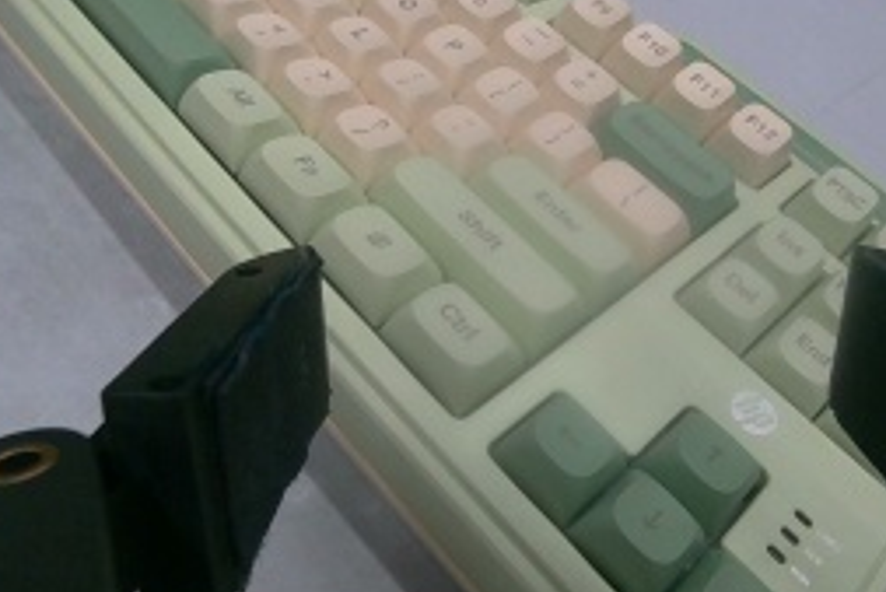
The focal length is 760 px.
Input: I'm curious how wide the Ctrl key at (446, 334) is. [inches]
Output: approximately 0.9 in
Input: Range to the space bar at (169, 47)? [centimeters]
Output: approximately 16.7 cm
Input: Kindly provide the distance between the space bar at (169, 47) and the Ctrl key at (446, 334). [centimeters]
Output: approximately 9.2 cm
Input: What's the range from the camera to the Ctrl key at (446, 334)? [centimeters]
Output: approximately 13.9 cm
